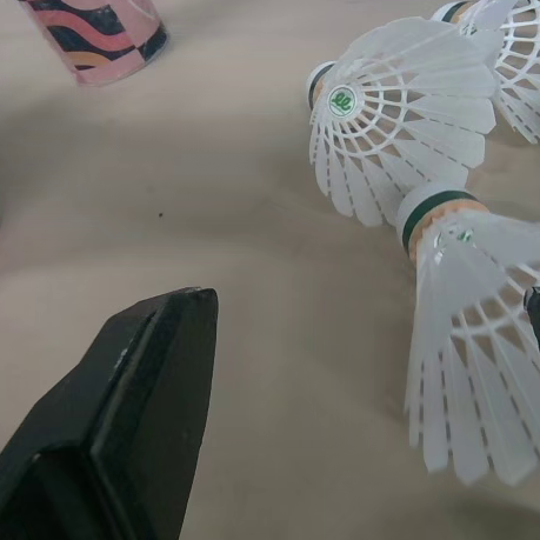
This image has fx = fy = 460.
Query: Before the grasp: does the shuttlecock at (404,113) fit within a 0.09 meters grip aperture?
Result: Yes.
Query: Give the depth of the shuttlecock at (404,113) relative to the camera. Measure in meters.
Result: 0.151
